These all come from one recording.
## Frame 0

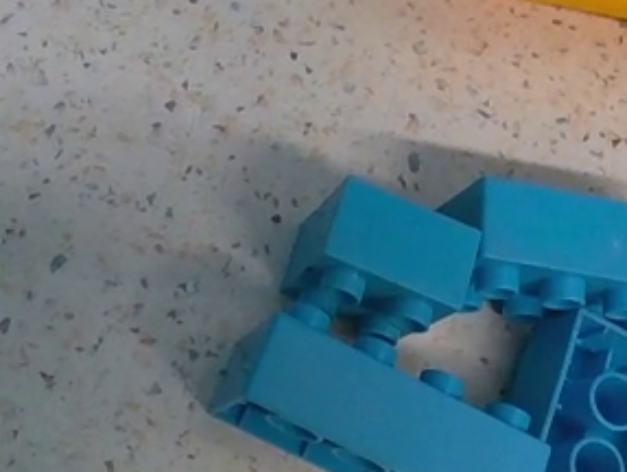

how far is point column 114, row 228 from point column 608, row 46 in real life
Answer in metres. 0.153
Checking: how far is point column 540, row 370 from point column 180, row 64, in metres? 0.113
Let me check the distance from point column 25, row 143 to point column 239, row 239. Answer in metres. 0.056
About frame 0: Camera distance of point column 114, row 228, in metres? 0.196
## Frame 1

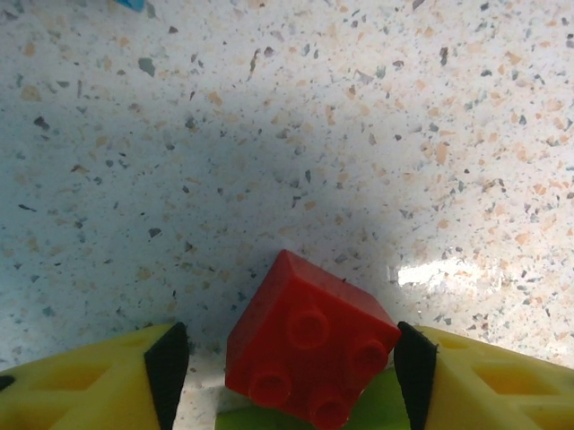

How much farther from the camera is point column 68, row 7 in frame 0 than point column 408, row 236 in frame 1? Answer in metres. 0.112
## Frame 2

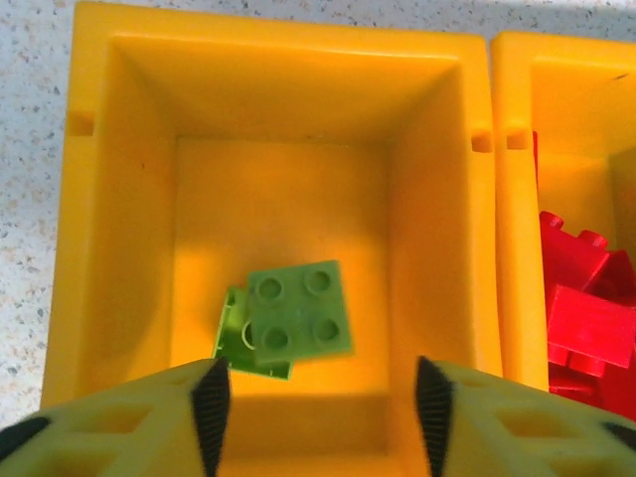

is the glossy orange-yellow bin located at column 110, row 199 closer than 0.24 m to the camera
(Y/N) Y
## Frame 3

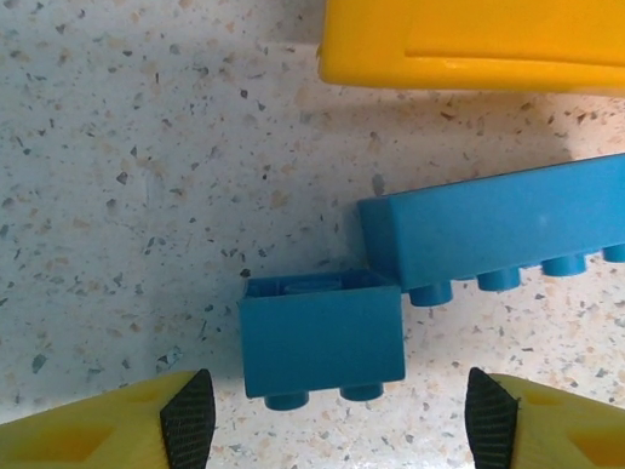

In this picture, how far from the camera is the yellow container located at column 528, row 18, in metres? 0.084
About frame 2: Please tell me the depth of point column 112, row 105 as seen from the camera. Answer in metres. 0.107
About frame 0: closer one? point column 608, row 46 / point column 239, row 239 point column 239, row 239
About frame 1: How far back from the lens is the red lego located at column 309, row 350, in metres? 0.080
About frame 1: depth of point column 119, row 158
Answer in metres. 0.084
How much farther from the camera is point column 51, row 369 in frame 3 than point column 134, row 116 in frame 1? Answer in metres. 0.036
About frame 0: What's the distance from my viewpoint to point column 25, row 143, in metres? 0.195
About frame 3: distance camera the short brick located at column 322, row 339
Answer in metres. 0.092
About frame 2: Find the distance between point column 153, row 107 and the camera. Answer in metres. 0.140
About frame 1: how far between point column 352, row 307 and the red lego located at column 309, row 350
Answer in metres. 0.014
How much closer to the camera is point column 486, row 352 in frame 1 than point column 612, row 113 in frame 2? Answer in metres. 0.078
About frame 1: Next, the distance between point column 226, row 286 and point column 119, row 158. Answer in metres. 0.042
